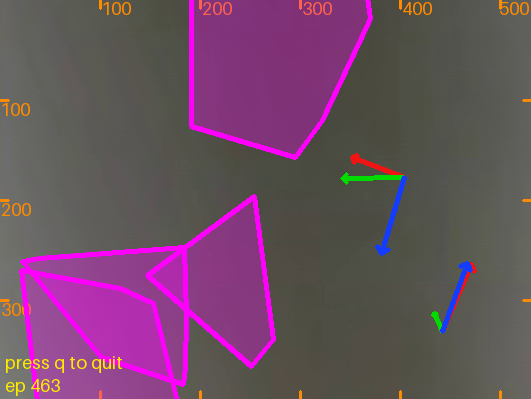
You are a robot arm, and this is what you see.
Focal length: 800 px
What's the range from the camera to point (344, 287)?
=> ~5.0 cm.
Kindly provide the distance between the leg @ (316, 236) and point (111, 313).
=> ~1.5 cm.
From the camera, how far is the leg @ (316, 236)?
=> ~4.9 cm.
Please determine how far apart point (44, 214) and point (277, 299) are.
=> ~1.6 cm.
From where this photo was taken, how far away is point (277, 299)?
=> ~5.1 cm.
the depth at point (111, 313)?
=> ~5.3 cm.
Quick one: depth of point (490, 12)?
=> ~4.5 cm.
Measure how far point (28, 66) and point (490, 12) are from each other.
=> ~2.6 cm.
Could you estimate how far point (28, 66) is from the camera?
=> ~4.7 cm.
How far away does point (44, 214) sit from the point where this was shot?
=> ~5.0 cm.
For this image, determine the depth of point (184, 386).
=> ~5.4 cm.
